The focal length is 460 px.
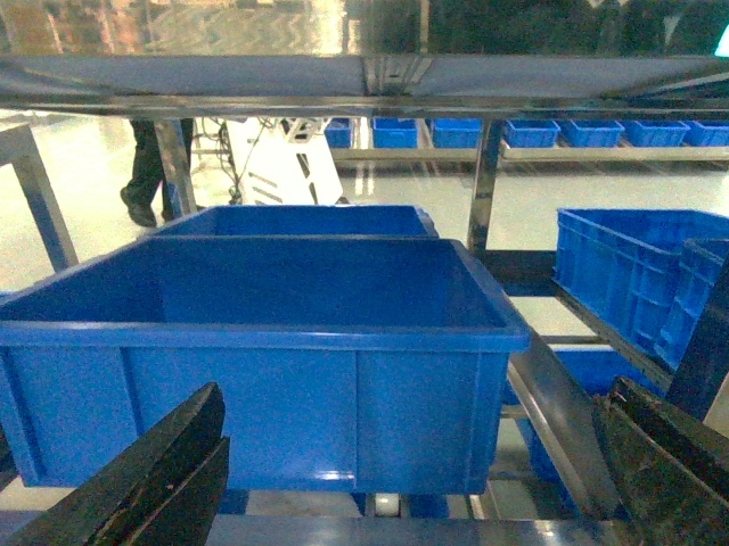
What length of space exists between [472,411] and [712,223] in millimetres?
881

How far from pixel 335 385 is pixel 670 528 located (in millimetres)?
307

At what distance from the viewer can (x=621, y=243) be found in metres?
0.750

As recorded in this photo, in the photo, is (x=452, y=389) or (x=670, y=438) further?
(x=452, y=389)

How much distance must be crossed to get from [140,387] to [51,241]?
779 mm

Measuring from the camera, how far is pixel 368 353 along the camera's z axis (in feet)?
1.196

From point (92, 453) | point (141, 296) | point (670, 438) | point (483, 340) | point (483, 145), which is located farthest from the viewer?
point (483, 145)

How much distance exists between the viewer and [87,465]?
418mm

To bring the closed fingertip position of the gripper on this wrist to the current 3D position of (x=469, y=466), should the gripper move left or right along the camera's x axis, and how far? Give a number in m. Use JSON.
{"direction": "right", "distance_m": 0.076}

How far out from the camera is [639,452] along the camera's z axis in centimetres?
8.8

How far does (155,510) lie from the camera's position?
7.5 cm

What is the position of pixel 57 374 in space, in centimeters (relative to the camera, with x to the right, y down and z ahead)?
(-26.2, 7.6, 38.2)

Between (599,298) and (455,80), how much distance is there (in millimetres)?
629

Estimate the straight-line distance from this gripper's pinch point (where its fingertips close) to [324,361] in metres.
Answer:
0.275

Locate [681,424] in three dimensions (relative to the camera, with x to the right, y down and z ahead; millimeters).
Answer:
(54, 25, 80)

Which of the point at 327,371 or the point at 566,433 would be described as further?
the point at 566,433

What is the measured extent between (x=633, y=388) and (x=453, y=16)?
0.156 metres

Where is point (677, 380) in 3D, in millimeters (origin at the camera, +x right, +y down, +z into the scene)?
(214, 68, 322)

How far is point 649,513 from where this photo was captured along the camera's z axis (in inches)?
3.44

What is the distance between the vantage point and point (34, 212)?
94.3 cm

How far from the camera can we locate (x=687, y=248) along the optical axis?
58.7 cm

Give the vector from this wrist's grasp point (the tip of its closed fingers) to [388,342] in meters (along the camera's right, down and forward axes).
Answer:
(0.004, 0.022, 0.250)

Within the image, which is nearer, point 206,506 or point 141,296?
point 206,506

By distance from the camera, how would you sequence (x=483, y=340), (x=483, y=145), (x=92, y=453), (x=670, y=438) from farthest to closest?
(x=483, y=145), (x=92, y=453), (x=483, y=340), (x=670, y=438)

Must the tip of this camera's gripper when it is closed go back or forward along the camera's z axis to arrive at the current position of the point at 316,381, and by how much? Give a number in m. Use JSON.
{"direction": "forward", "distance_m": 0.275}

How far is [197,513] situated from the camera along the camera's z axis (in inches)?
3.48

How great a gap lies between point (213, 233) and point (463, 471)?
0.775 meters
